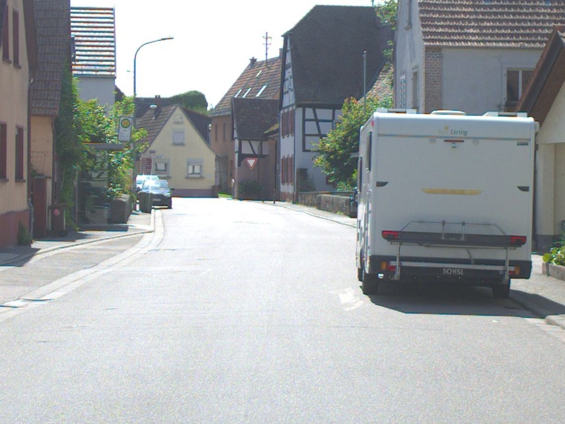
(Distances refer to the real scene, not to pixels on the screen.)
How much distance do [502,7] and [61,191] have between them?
1613 cm

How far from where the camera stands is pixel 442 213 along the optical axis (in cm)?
2383

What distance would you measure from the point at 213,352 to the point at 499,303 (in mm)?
8957

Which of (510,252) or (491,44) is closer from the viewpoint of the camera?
(510,252)

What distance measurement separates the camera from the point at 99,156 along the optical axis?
2020 inches

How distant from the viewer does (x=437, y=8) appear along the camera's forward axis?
5414 cm

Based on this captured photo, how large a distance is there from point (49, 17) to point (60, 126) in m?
6.10

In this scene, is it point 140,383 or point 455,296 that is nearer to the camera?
point 140,383

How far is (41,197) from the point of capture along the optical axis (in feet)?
142

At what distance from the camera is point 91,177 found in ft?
181

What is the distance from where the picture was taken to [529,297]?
25.5 meters

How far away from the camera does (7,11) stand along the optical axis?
3740cm

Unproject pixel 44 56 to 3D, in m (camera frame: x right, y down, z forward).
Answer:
(-6.11, -3.95, 43.45)

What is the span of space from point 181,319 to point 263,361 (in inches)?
203

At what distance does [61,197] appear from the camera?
47.6m

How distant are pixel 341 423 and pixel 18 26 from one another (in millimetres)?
27193

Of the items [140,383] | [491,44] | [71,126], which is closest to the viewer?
[140,383]

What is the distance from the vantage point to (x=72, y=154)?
4917 centimetres

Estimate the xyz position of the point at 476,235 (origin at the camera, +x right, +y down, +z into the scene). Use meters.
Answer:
(2.67, 0.31, 23.47)

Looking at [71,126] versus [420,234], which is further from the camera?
[71,126]

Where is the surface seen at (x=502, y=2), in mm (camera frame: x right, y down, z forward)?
(7075, -6683, 54849)

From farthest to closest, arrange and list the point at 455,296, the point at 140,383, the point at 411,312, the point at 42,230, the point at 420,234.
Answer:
the point at 42,230, the point at 455,296, the point at 420,234, the point at 411,312, the point at 140,383

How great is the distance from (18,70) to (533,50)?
66.8 feet
